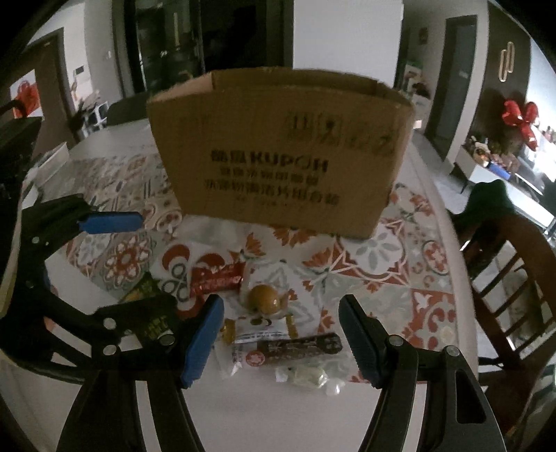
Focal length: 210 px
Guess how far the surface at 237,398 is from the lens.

The distance from the camera to the surface at 237,398 comes out to 0.129 m.

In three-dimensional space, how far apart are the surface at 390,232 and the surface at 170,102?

Measured in 3D, the distance from the surface at 390,232 to the surface at 170,102 is 0.269 m.

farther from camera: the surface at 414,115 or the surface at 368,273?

In this photo, of the surface at 414,115 and the surface at 368,273, the more distant one is the surface at 368,273.

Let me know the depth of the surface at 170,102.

The depth of the surface at 170,102 is 0.135 m.

